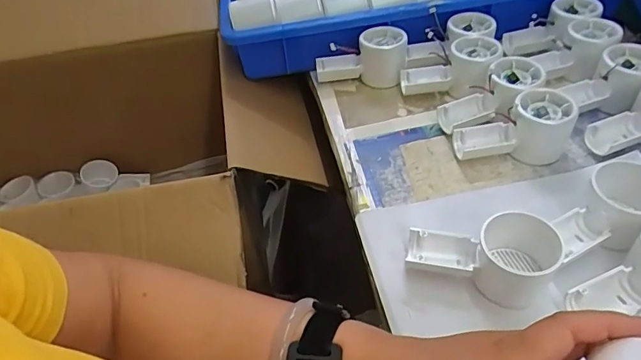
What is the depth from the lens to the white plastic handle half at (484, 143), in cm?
47.7
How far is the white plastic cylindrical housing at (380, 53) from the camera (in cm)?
57.8
